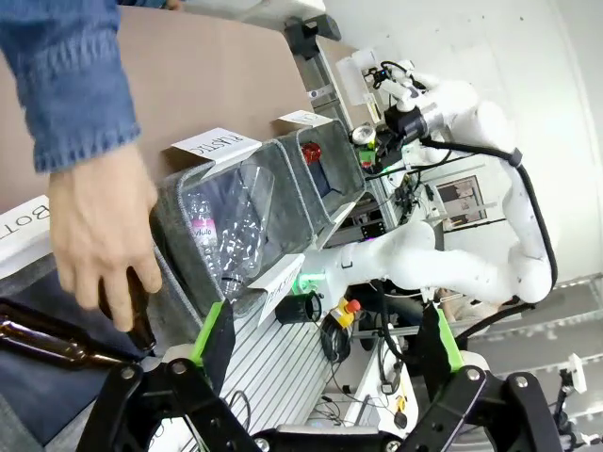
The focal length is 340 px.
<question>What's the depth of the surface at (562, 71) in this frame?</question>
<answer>Around 86.9 in.</answer>
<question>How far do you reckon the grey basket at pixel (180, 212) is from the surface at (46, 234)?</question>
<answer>roughly 7.1 in</answer>
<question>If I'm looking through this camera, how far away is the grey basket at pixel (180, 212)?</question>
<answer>16.6 in, roughly.</answer>
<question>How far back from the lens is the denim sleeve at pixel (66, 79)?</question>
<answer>6.7 in from the camera.</answer>
